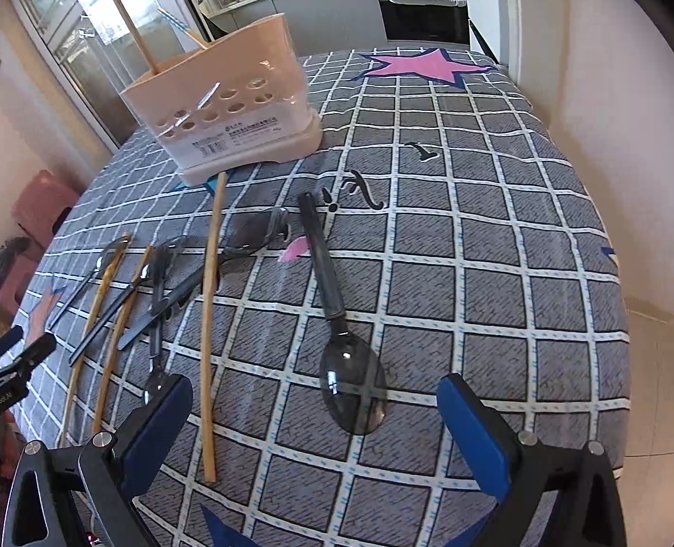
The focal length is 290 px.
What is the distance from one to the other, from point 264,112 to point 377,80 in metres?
0.206

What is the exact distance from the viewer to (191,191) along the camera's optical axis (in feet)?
0.870

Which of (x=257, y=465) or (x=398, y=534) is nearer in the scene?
(x=398, y=534)

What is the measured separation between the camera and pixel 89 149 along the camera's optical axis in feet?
2.580

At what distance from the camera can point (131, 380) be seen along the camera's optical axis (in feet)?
0.521

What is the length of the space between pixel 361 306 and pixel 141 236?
9.25 inches

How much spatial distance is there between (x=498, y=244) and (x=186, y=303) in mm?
213

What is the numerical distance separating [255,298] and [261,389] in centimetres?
5.8

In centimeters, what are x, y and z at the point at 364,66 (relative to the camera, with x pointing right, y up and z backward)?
(5.0, 32.9, -37.3)

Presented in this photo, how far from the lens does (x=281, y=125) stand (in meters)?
0.222

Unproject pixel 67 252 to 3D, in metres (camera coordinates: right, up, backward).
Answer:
(-0.399, 0.043, -0.294)

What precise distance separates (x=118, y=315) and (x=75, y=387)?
8.6 centimetres

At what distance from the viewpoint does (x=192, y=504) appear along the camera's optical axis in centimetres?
10.9

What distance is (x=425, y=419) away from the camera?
119 mm

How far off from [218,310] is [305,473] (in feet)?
0.371

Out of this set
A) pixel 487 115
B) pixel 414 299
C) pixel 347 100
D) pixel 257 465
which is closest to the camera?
pixel 257 465

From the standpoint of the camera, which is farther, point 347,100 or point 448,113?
point 347,100

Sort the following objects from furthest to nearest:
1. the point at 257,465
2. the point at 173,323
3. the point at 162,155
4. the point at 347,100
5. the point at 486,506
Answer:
1. the point at 162,155
2. the point at 347,100
3. the point at 173,323
4. the point at 257,465
5. the point at 486,506

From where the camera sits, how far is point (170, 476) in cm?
11.9

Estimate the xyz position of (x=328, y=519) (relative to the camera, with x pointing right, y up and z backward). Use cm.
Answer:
(-0.1, -11.4, -9.9)

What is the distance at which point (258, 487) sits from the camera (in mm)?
113

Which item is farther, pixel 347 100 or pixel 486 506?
pixel 347 100

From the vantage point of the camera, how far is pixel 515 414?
109mm
